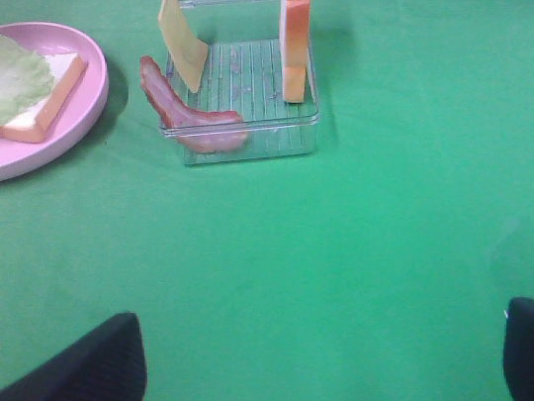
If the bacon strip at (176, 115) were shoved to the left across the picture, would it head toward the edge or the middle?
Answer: the edge
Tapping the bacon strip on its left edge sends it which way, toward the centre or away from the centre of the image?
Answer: toward the centre
